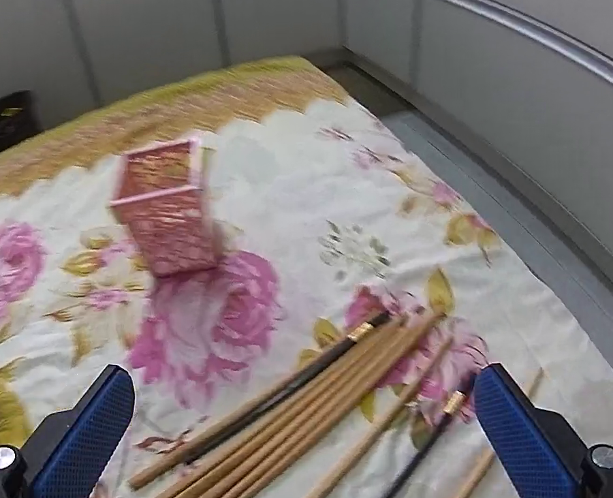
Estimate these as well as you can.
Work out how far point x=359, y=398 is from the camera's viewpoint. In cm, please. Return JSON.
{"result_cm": 29.2}

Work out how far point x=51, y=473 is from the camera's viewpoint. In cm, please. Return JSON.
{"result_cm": 6.3}

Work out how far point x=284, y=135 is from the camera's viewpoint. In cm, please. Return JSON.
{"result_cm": 53.0}

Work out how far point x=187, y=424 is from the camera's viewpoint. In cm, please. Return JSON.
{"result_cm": 28.5}

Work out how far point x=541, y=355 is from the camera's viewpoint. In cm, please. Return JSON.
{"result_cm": 29.7}

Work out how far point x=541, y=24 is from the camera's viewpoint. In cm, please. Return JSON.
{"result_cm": 60.2}

